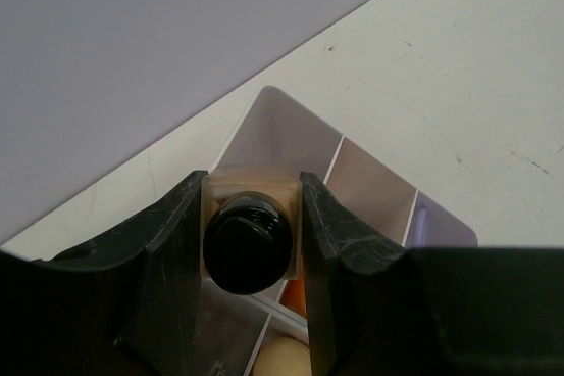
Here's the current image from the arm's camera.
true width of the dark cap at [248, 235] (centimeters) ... 2.6
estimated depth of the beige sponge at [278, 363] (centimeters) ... 19.3
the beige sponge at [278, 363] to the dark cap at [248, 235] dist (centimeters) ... 11.6
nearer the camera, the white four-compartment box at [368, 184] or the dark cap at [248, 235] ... dark cap
